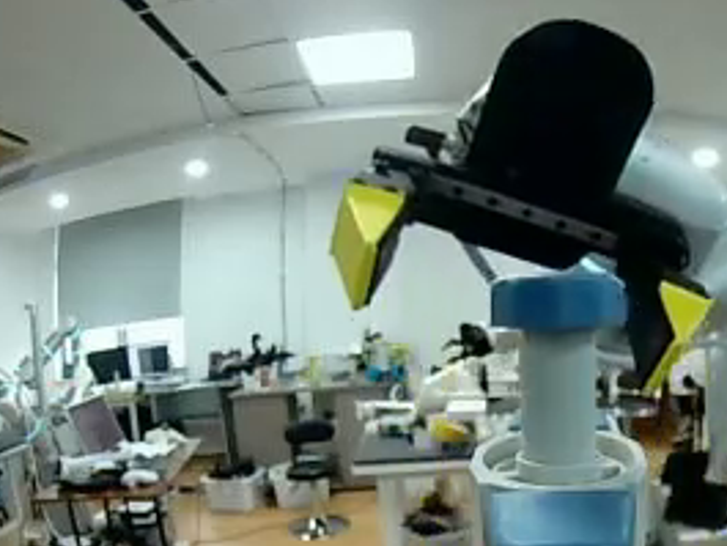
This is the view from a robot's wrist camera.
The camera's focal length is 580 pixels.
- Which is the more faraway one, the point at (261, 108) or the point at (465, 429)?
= point at (261, 108)
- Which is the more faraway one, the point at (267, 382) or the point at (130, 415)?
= point at (130, 415)
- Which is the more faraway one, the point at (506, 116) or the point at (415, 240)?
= point at (415, 240)
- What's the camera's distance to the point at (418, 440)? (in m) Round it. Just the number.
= 1.9
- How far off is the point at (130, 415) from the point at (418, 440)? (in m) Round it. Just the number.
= 4.0
